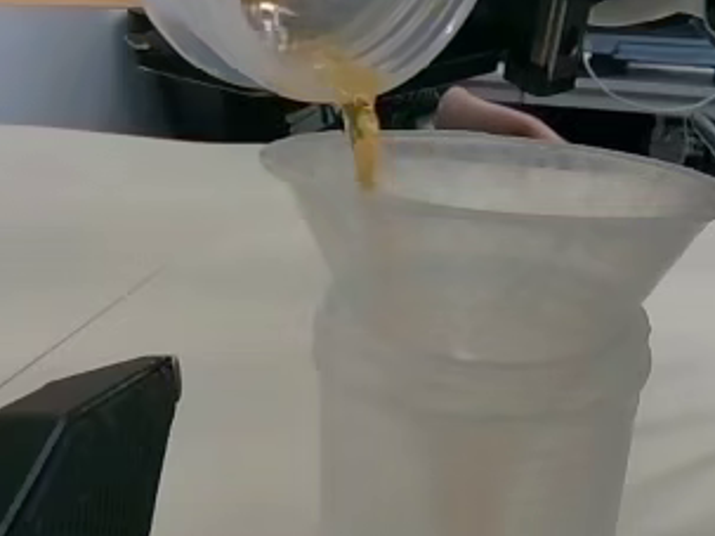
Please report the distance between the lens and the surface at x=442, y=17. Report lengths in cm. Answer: Its depth is about 15.2 centimetres.
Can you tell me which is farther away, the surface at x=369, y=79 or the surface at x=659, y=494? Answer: The surface at x=659, y=494 lies farther out.
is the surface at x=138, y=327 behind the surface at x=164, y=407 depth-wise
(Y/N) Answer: Y.
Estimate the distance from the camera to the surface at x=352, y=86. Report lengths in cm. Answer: Its depth is about 14.6 centimetres.
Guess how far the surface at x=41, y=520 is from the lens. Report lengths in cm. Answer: It's 6.5 centimetres away.
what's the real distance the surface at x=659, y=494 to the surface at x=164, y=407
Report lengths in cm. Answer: roughly 24.2 centimetres
